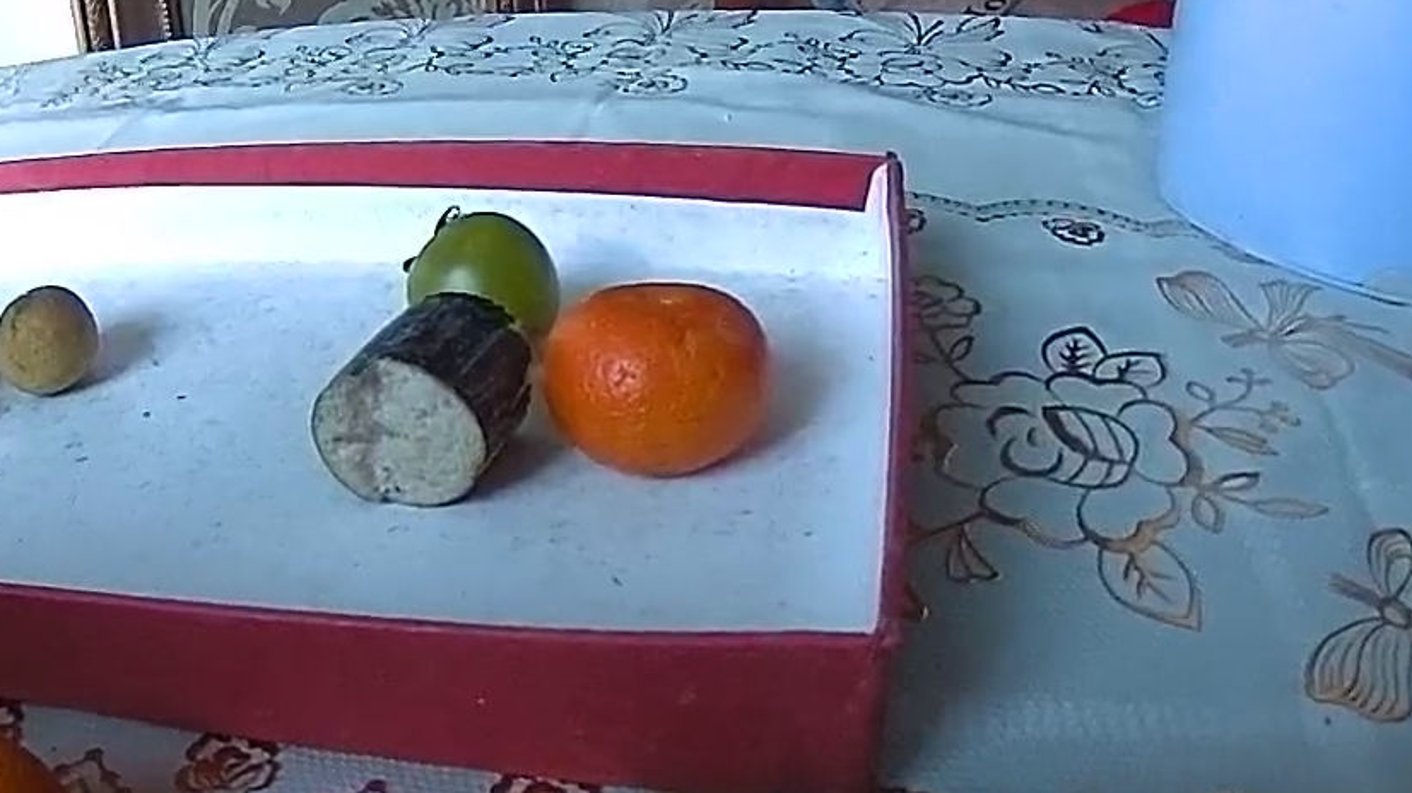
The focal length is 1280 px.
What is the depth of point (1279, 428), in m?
0.269
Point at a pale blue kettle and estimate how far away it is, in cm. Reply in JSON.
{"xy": [1404, 64], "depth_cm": 31.0}
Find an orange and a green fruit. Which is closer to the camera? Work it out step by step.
Orange: at (653, 371), depth ≈ 23.7 cm
Green fruit: at (493, 257), depth ≈ 27.5 cm
Comparison: 23.7 < 27.5
Closer: orange
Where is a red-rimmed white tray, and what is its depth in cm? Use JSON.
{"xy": [141, 542], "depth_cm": 23.8}
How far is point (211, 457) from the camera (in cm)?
26.2
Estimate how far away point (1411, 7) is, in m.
0.302
